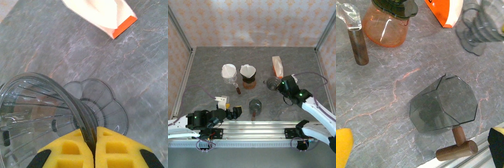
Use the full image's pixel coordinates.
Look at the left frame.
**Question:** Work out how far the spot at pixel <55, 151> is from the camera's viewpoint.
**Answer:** About 2.5 in

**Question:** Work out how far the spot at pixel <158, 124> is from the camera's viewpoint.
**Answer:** About 7.7 in

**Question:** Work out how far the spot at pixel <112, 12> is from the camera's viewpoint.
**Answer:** About 8.2 in

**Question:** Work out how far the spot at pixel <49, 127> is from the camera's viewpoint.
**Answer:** About 6.5 in

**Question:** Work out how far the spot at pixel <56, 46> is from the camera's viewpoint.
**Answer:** About 13.7 in

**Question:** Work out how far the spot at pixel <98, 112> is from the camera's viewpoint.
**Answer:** About 10.1 in

